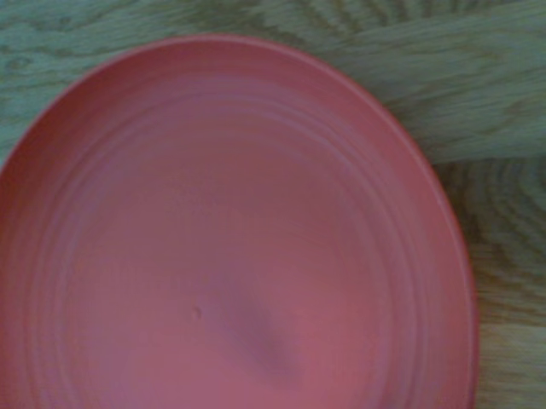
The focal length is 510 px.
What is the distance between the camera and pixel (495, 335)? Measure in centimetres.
16.6 cm
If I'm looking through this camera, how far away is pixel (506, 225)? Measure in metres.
0.166 m
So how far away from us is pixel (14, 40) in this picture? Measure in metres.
0.243 m
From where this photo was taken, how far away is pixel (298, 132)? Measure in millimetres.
184 mm
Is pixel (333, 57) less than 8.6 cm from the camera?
no
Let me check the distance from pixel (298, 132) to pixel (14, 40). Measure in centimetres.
15.3 cm
